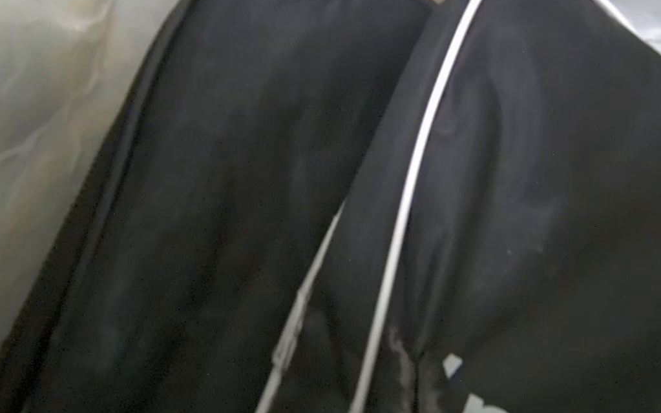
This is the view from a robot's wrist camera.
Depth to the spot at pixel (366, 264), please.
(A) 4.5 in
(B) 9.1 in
A
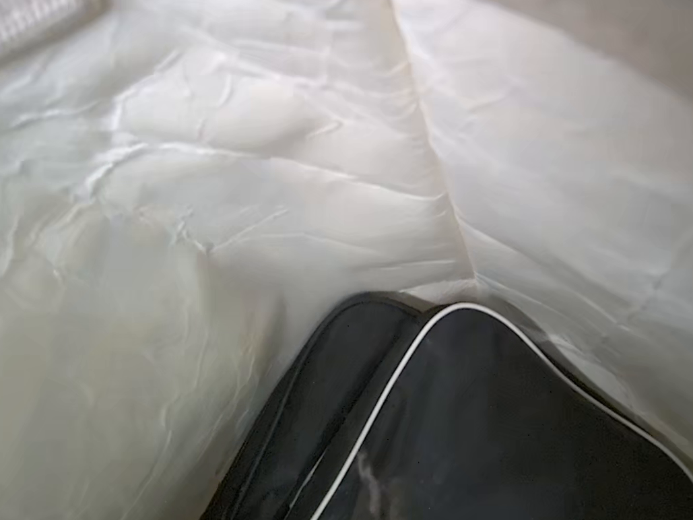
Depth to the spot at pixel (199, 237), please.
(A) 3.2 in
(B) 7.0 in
B
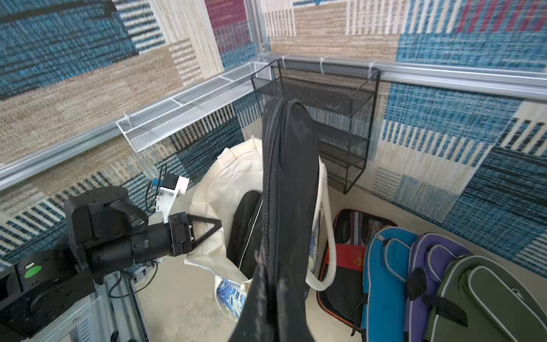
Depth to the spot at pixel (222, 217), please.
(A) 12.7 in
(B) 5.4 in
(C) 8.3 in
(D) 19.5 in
D
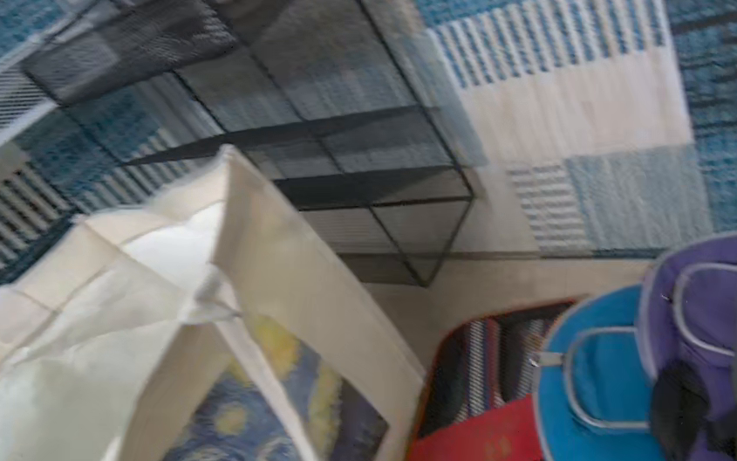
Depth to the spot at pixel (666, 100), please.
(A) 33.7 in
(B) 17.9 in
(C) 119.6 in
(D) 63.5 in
B
